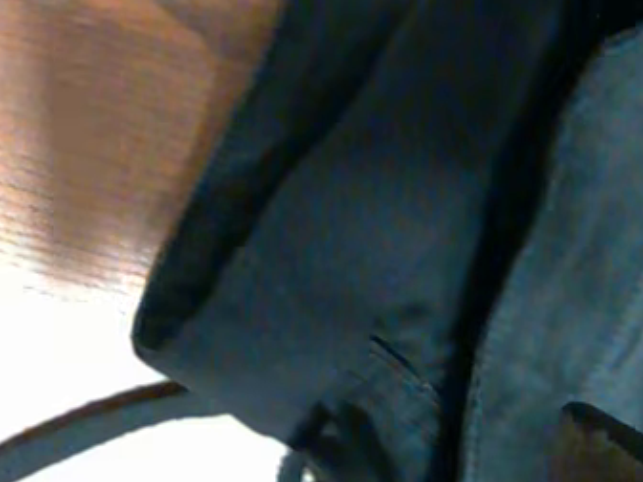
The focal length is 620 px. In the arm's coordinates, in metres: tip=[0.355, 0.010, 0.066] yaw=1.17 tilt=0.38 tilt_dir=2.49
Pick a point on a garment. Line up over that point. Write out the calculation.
Garment: at (511, 224)
Going straight down, the gripper lands at: (215, 342)
Error right in the image ≈ 0.075 m
Error up in the image ≈ 0.028 m
Image right, in the arm's axes = (cos(yaw), sin(yaw)) = (cos(1.17), sin(1.17)) = (0.390, 0.921)
Image up, in the arm's axes = (-sin(yaw), cos(yaw)) = (-0.921, 0.390)
Move = error right × image right + error up × image up = 0.075 × (0.390, 0.921) + 0.028 × (-0.921, 0.390) = (0.003, 0.080) m
Goal = tip + move = (0.355, 0.010) + (0.003, 0.080) = (0.358, 0.090) m
Length of the move = √(0.003² + 0.080²) = 0.080 m
Lined up already (within 0.02 m)? 0.080 ≥ 0.02, so no
